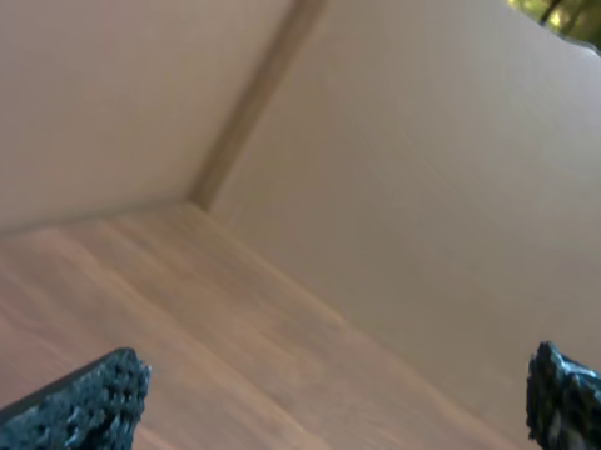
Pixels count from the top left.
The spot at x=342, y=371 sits 78 centimeters from the camera.
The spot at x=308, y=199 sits 97 centimeters from the camera.
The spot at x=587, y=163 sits 74 centimeters from the camera.
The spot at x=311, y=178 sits 96 centimeters from the camera.
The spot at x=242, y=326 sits 75 centimeters from the camera.
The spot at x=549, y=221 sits 78 centimeters from the camera.
